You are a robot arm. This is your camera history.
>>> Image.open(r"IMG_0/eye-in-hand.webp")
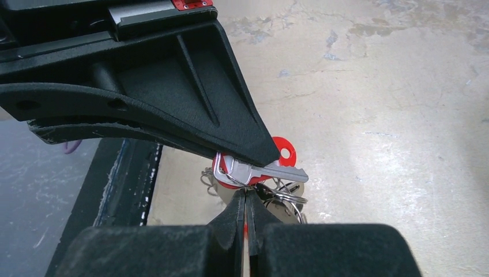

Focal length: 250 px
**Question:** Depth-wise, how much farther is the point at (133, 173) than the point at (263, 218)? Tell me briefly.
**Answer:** Close to 24.0 centimetres.

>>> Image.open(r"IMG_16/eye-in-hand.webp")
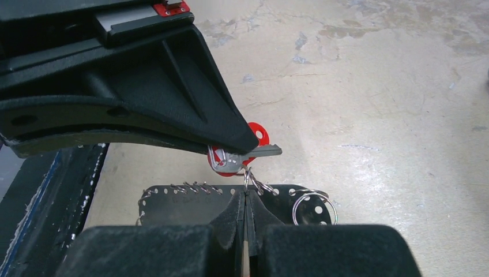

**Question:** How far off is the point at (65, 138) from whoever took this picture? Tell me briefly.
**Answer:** Depth: 12.0 centimetres.

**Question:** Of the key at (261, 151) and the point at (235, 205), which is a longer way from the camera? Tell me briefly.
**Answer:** I think the key at (261, 151).

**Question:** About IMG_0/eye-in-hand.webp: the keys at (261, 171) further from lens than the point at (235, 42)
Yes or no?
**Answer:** no

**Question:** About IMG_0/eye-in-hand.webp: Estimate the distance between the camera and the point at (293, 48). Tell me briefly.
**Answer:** 38.9 centimetres or so.

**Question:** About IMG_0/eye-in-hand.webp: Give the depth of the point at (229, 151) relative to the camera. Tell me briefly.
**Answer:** I'd estimate 12.6 centimetres.

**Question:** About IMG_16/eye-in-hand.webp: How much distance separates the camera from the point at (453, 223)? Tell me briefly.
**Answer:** 17.2 centimetres.

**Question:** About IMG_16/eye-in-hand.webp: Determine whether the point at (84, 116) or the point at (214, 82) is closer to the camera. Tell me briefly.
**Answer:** The point at (84, 116) is the nearer one.

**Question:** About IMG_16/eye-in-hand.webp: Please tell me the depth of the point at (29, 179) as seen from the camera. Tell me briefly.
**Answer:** Around 28.8 centimetres.

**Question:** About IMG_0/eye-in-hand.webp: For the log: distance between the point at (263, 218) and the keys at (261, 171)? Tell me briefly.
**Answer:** I get 4.1 centimetres.

